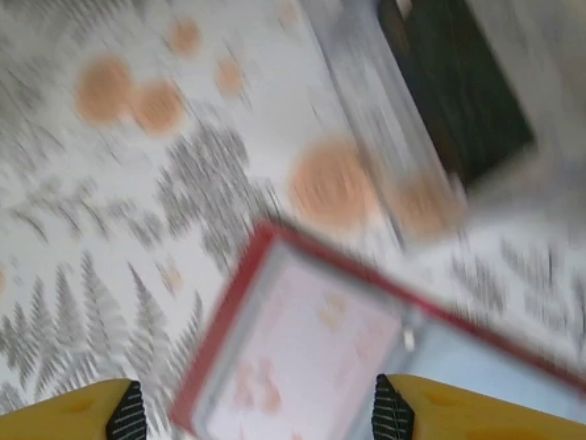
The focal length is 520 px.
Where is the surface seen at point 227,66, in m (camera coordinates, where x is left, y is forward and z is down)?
(0.033, 0.256, -0.077)

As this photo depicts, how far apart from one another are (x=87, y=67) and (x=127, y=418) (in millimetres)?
254

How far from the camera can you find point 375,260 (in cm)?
22.2

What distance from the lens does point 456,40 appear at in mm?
159

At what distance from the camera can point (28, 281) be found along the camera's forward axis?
11.23 inches

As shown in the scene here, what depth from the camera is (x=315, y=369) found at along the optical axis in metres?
0.22

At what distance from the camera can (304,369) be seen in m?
0.22

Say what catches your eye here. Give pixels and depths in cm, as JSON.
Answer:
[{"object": "holder", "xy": [354, 376], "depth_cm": 21.1}]

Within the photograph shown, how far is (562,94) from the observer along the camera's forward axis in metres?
0.19

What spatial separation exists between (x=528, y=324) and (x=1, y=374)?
27.4 centimetres

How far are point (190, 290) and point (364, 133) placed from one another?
0.11 meters

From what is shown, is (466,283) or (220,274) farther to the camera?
(220,274)

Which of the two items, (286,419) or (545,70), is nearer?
(545,70)

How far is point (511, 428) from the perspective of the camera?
0.243 feet

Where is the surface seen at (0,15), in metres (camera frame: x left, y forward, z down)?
(0.191, 0.316, -0.134)

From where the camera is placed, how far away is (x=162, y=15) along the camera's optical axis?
0.27m

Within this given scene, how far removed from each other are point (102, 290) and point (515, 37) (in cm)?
22.3

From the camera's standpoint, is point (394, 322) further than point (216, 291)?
No
